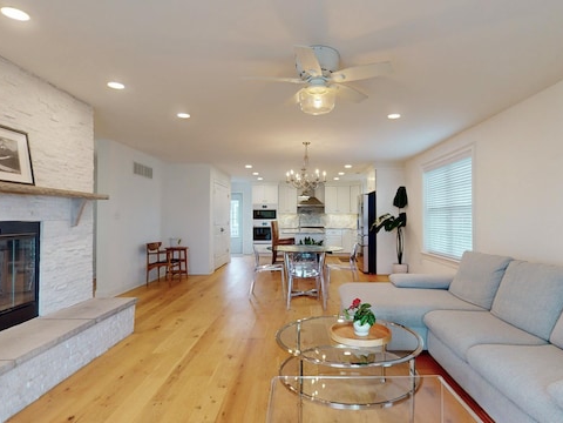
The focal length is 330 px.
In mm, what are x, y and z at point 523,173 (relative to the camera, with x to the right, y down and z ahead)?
(2374, -372, 3116)

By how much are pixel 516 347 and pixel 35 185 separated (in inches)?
146

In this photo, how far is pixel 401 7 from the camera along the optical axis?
1763 mm

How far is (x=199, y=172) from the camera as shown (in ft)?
22.8

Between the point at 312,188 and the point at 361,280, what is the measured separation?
6.88 ft

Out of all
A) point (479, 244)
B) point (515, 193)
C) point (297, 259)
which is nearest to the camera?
point (515, 193)

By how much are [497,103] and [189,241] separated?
18.8ft

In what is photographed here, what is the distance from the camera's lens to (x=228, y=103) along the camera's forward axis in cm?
331

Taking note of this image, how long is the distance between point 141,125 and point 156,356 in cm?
268

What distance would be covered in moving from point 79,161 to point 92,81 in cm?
89

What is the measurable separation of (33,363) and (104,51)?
83.5 inches

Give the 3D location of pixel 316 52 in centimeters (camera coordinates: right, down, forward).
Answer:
(23, -105, 220)

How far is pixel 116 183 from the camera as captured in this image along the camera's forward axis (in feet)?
17.0

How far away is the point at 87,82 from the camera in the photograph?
2.94 meters

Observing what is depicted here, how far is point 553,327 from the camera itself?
2.07m

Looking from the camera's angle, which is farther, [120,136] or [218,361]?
[120,136]

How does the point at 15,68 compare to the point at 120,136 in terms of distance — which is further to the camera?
the point at 120,136

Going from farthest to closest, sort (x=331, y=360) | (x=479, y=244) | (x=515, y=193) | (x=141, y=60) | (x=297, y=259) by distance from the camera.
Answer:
(x=297, y=259), (x=479, y=244), (x=515, y=193), (x=141, y=60), (x=331, y=360)

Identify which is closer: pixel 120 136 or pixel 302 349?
pixel 302 349

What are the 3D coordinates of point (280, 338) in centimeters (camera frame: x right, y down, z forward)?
(0, 88, 230)

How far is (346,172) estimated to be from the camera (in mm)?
8114

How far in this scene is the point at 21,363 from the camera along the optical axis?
7.11 feet

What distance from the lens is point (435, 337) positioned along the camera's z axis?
2675 mm
